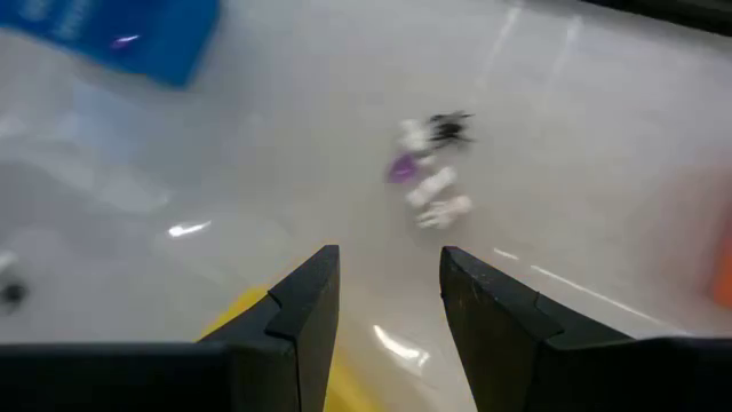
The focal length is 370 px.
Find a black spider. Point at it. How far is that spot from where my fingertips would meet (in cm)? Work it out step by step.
Where the fingertips would meet: at (401, 267), depth ~ 10.9 cm
Black spider: at (448, 124), depth ~ 26.3 cm
Ahead = object depth - fingertip depth = 26.3 - 10.9 = 15.4 cm
Right of the fingertips ~ 4.9 cm
Down from the fingertips ~ -7.5 cm
Straight-line distance = sqrt(ahead**2 + right**2 + down**2) = sqrt(15.4**2 + 4.9**2 + (-7.5)**2) = 17.8 cm
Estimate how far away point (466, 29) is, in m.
0.27
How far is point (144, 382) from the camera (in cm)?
3.4
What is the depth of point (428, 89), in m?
0.27
